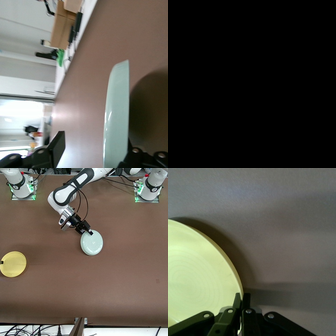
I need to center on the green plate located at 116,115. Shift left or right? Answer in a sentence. To center on the green plate located at 116,115, the arm must translate right.
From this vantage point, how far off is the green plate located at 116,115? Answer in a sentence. The distance between the lens and the green plate located at 116,115 is 0.131m.
